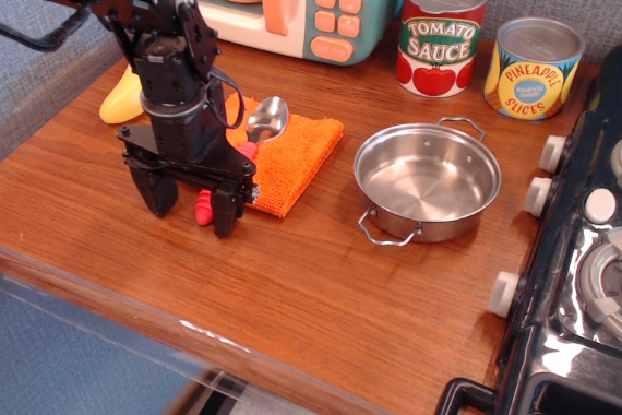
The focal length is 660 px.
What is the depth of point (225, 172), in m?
0.415
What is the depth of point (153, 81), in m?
0.380
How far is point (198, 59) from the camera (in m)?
0.371
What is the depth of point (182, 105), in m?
0.389
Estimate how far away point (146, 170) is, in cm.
44.5
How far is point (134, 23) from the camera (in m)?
0.328
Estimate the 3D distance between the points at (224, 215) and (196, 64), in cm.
10.8
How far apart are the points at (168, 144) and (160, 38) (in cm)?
6.8
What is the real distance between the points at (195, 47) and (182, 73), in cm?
1.7
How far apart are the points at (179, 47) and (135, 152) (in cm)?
10.3
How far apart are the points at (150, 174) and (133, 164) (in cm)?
1.3
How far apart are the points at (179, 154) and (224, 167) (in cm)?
2.9
